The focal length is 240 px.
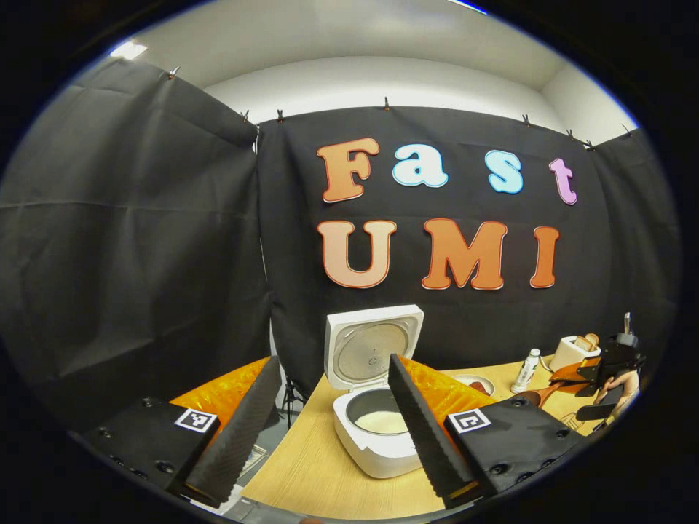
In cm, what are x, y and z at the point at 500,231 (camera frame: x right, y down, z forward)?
(63.1, -14.4, 81.2)

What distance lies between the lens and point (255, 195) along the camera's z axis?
3.338 feet

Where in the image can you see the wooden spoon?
(534,397)

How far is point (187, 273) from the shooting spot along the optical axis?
0.605 meters

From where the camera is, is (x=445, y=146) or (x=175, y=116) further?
(x=445, y=146)

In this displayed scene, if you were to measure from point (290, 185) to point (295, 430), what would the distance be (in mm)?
1107

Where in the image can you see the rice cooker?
(377, 429)

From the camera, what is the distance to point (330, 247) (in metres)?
0.991

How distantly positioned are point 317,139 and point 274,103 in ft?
1.534

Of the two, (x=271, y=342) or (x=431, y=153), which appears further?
(x=271, y=342)

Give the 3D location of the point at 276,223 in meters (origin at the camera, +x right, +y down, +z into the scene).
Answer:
(-0.340, -0.207, 1.032)

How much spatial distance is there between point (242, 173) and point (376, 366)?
1.011 metres

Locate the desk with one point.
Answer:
(319, 473)

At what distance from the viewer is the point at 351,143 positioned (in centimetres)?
93.9

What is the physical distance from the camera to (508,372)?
69.3 cm

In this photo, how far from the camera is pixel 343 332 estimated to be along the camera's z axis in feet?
1.420

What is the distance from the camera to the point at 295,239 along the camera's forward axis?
3.412ft

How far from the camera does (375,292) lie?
37.77 inches

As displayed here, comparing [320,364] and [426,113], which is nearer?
[426,113]

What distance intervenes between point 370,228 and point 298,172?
0.465 metres
